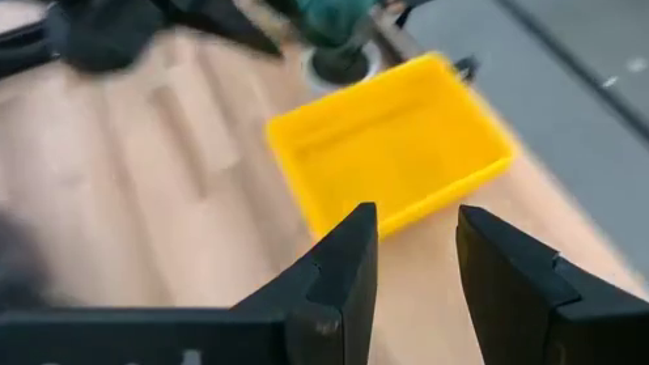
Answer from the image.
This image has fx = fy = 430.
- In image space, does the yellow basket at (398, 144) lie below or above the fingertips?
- above
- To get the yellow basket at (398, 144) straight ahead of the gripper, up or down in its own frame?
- down
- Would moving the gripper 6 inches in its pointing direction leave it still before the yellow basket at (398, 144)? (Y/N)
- Y
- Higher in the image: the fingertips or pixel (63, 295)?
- the fingertips
